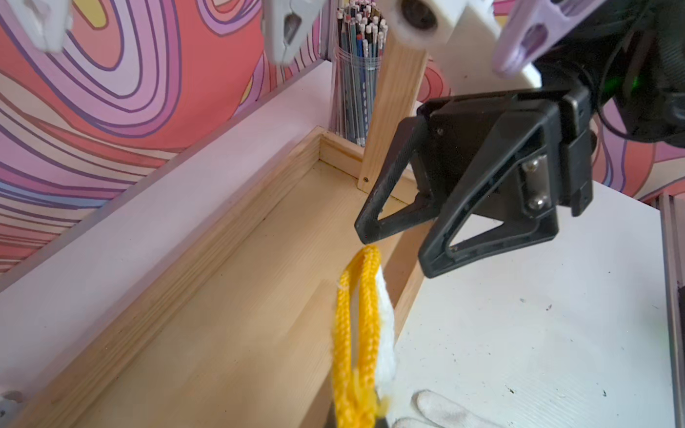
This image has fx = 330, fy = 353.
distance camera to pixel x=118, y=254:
40.7 centimeters.
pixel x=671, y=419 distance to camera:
34.4 centimeters.
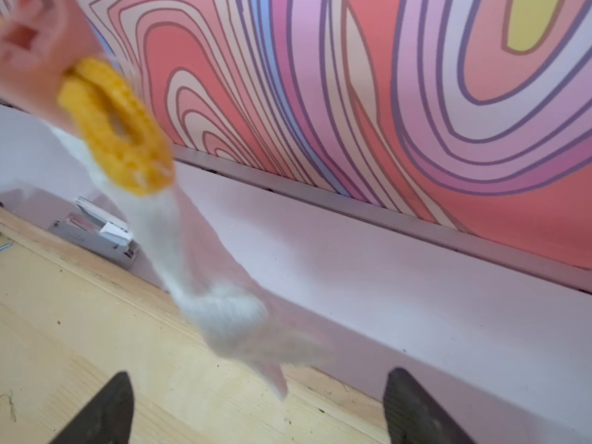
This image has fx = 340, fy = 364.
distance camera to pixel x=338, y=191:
41.9 centimeters.
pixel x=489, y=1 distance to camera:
22.9 centimeters.
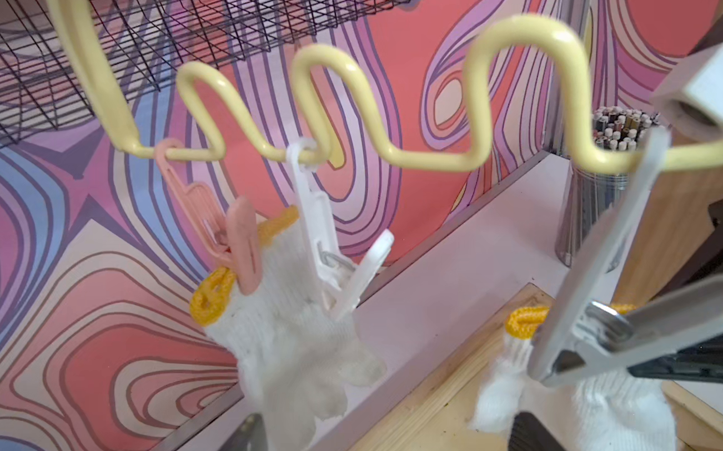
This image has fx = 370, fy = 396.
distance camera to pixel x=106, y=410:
41.6 centimeters.
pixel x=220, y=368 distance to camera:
48.0 centimeters.
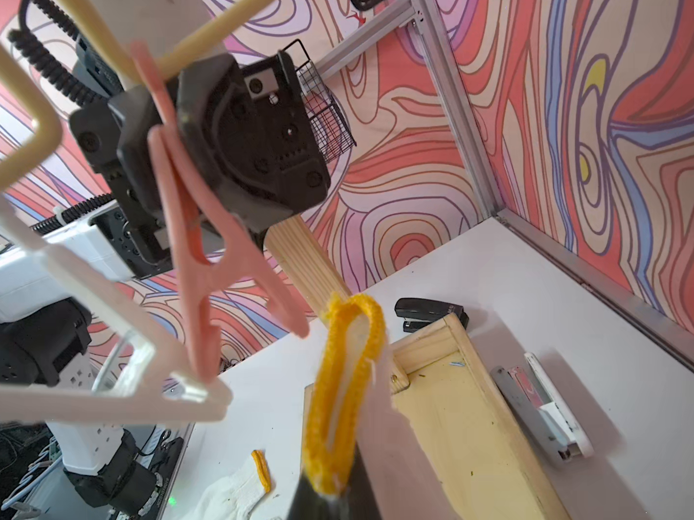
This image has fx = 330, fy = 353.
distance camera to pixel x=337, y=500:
6.5 centimeters.
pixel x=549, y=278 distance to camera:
46.9 centimeters.
